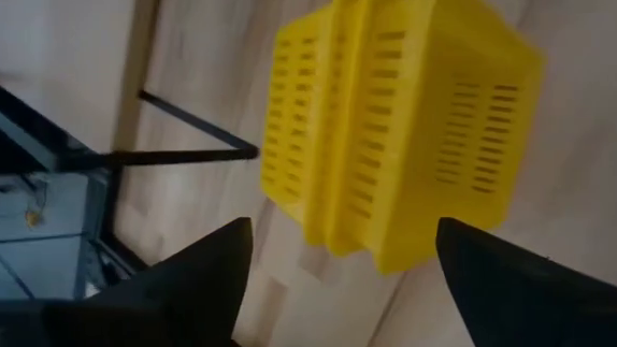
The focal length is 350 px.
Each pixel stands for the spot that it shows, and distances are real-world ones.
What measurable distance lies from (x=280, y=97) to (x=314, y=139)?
3.9 centimetres

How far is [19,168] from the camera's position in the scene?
6.718 feet

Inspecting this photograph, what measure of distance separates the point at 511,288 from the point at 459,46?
9.7cm

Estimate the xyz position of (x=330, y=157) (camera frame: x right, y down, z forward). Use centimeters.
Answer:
(0.9, -0.7, 14.7)

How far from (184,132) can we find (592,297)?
406 millimetres

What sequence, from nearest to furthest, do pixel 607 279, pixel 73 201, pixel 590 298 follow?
1. pixel 590 298
2. pixel 607 279
3. pixel 73 201

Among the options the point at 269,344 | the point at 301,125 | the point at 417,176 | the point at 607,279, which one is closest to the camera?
the point at 417,176

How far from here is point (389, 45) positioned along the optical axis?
0.127 m

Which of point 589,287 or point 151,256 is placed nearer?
point 589,287

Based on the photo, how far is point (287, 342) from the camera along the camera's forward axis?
1.179ft

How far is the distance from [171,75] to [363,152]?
346 mm

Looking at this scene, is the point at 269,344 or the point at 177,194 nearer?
the point at 269,344

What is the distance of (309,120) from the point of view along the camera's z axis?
15.2 cm

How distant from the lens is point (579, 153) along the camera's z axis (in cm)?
21.7

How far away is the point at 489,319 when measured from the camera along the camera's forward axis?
0.080 metres

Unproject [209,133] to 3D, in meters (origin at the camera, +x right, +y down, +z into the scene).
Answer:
(-0.110, -0.044, 0.388)

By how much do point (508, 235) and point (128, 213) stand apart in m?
0.460

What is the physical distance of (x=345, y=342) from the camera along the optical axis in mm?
322

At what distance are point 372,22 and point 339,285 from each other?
24.9cm

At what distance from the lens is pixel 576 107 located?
0.216 meters

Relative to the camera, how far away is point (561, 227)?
226mm

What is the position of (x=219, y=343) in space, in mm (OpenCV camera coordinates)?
(-21, 40, 81)

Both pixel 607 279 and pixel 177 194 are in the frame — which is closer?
pixel 607 279
